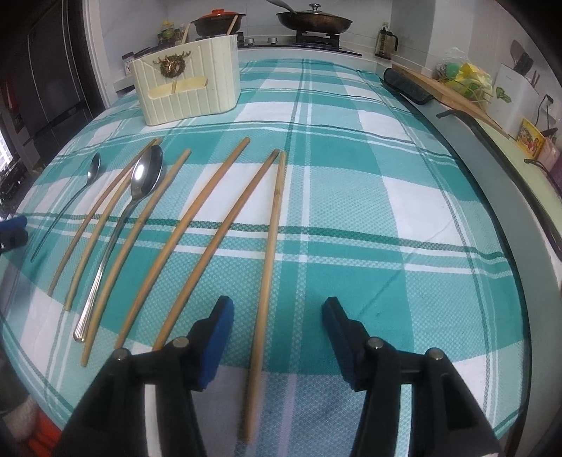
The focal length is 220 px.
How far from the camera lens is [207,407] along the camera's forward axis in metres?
0.088

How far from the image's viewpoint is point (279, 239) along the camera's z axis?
14.9 centimetres

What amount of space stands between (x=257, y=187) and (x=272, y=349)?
0.419ft

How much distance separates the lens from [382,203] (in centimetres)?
16.9

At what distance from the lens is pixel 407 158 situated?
21.4 centimetres

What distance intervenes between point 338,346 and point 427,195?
0.183m

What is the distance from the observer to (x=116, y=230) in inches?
6.02

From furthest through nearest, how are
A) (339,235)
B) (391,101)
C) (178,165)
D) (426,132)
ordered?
(391,101), (426,132), (178,165), (339,235)

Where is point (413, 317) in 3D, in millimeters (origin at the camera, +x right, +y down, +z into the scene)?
(89, 48, 115)

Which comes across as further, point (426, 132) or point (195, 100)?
point (426, 132)

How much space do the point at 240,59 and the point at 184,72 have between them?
475mm

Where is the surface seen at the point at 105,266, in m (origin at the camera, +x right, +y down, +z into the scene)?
(-0.140, 0.019, 0.134)

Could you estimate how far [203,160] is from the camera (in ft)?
0.670

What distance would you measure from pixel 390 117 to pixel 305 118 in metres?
0.159

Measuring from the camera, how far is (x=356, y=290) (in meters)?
0.128

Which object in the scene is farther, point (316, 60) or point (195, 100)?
point (316, 60)

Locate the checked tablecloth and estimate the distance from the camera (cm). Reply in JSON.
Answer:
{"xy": [369, 211], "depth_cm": 16.4}

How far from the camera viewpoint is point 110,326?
0.109 meters
